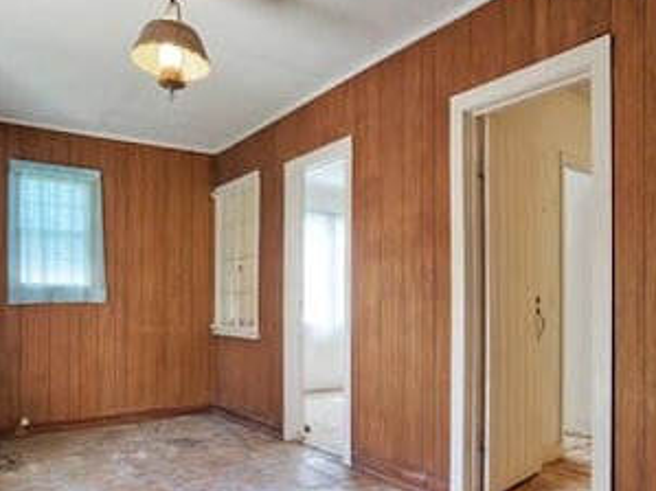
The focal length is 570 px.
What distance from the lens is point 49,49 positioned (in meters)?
3.83

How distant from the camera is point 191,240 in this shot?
5856 mm

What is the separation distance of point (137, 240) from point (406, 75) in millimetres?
3215

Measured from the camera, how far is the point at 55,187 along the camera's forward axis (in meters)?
5.27

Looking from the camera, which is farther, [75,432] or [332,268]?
[332,268]

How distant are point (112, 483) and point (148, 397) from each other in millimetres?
1982

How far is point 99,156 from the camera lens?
5528 millimetres

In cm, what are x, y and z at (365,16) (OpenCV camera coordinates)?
(23, -122, 326)

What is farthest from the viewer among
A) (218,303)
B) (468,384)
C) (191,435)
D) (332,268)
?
(332,268)

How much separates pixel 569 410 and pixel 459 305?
2.42m

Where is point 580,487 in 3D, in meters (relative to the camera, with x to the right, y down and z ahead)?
(1.52, 1.46, 3.11)

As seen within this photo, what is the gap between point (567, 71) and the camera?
2539mm

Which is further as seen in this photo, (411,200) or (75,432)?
(75,432)

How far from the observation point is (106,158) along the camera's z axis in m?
5.55

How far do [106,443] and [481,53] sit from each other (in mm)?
3945

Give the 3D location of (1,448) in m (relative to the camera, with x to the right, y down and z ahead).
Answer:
(-2.50, 1.60, 4.51)

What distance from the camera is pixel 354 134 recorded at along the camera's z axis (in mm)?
3943

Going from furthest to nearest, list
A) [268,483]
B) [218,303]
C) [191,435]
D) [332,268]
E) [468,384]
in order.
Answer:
1. [332,268]
2. [218,303]
3. [191,435]
4. [268,483]
5. [468,384]

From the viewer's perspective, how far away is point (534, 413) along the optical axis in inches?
131

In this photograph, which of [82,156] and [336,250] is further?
[336,250]

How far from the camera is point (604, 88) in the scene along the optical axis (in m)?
2.35

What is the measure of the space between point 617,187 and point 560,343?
5.96 ft

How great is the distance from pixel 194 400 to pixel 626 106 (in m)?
4.74
